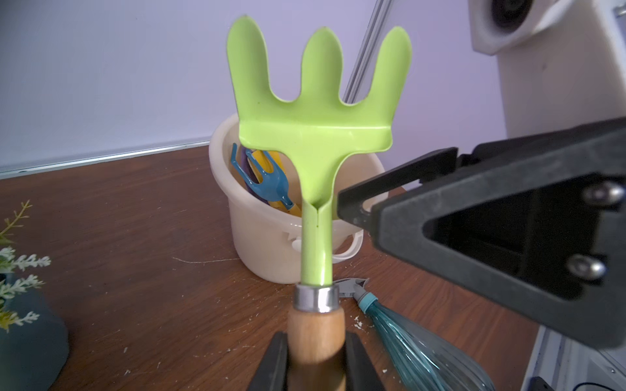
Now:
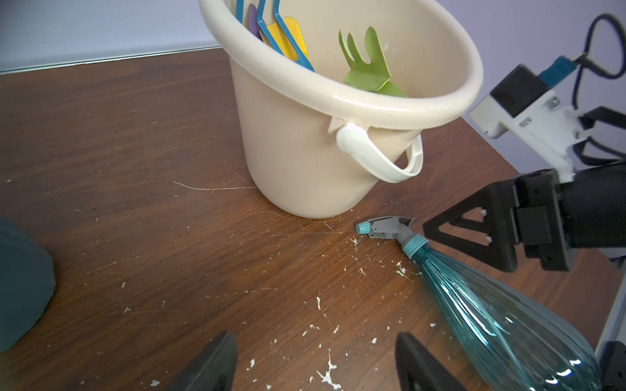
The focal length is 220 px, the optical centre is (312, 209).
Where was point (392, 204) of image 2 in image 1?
[351, 267]
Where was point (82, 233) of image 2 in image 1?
[93, 306]
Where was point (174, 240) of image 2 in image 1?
[170, 308]
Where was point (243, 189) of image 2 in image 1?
[229, 260]
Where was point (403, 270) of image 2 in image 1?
[360, 323]
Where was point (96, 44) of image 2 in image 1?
[116, 146]
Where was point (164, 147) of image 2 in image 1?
[165, 228]
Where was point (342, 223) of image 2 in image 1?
hidden
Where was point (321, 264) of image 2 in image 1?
hidden
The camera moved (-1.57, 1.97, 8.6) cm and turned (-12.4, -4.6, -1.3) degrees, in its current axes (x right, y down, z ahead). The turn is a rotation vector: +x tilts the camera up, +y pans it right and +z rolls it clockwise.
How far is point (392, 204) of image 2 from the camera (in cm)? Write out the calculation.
In image 1: (351, 267)
Lens distortion: small
Corrected for the turn = (351, 267) rotated by (12.4, 4.6, 1.3) degrees = (367, 220)
Disparity in x = 367 − 392 = -25 px
Pixels from centre = 367 − 312 = 55 px
Depth = (focal length × move right − pixels from centre × move ahead) / disparity = (220 × (-1.57) − 55 × 8.6) / (-25) = (-345.4 − 473) / (-25) = -818.4 / (-25) = 32.7 cm
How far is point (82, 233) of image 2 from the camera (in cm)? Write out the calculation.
In image 1: (93, 306)
Lens distortion: small, but non-square pixels can throw off triangulation
Depth ≈ 22.4 cm
